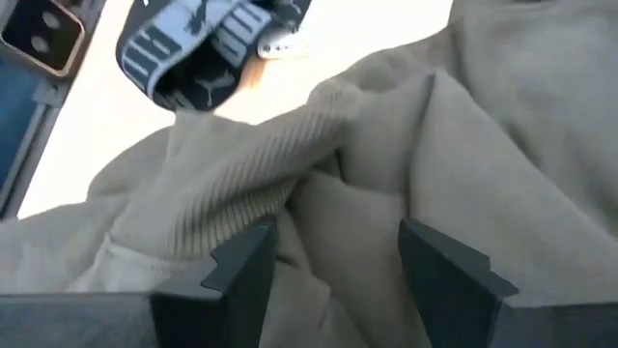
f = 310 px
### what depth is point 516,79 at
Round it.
18 centimetres.

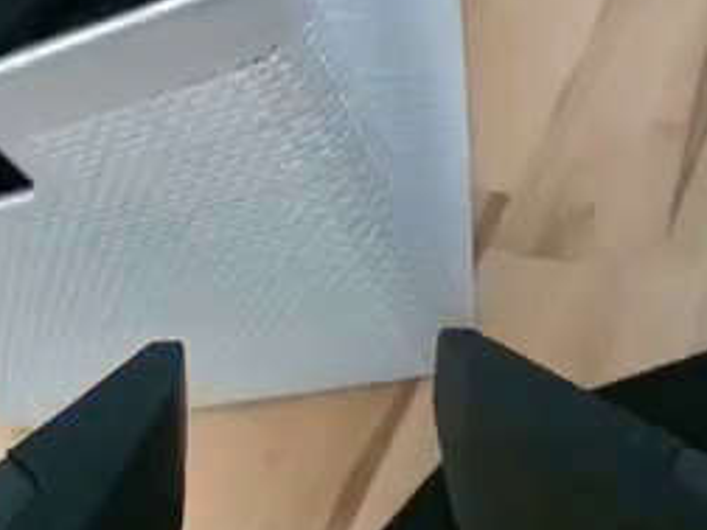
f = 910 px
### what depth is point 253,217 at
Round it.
29 centimetres.

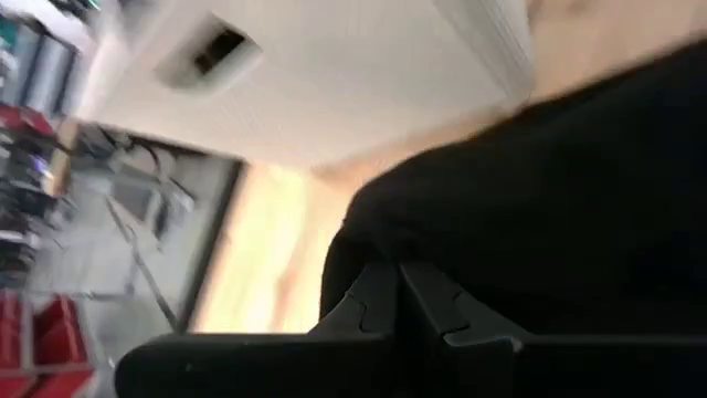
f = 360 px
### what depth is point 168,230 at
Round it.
263 centimetres.

